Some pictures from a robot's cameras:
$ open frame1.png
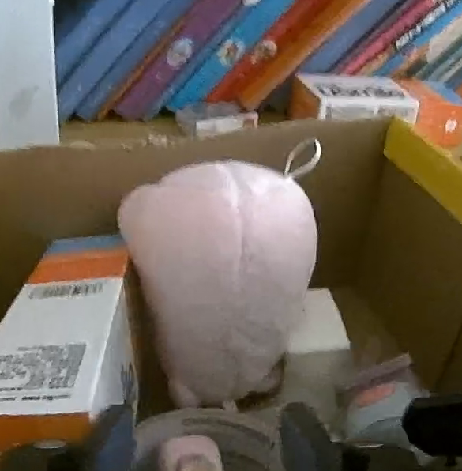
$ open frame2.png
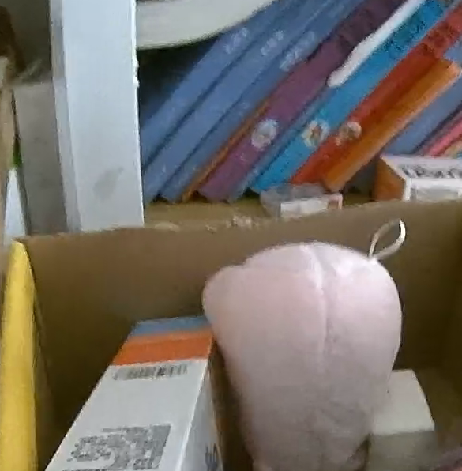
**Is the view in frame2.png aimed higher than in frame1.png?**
yes

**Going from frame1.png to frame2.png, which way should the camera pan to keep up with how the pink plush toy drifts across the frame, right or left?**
right

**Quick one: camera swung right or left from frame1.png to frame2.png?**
left

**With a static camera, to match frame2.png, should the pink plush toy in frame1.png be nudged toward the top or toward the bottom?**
toward the bottom

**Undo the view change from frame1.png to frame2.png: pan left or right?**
right

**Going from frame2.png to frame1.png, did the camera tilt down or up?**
down

